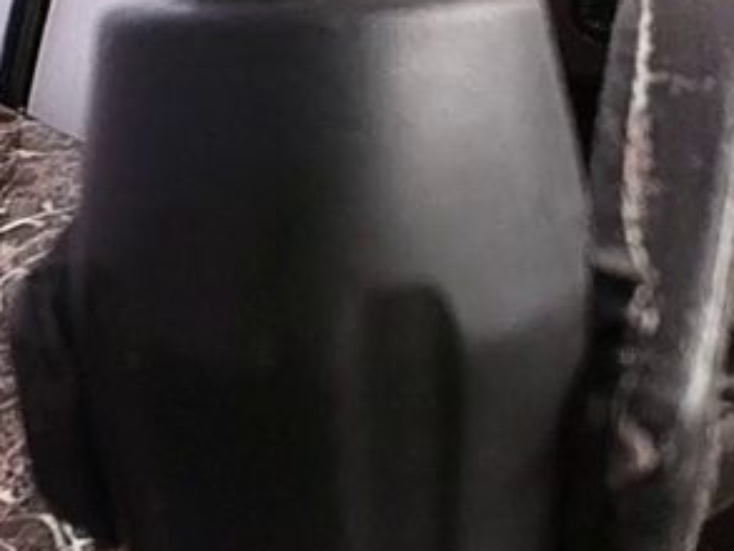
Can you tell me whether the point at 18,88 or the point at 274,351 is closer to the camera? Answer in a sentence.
The point at 274,351 is nearer the lens.
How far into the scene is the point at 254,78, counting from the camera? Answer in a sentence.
I'd estimate 3.8 centimeters.
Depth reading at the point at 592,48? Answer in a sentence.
Its depth is about 9.9 centimeters.
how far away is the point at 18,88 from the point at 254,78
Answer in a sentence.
It's about 89.8 centimeters.
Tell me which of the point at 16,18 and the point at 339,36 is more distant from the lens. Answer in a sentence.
It's the point at 16,18.
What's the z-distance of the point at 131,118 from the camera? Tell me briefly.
4.0 centimeters or so.
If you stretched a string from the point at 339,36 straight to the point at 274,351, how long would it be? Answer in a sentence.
They're about 1.5 centimeters apart.
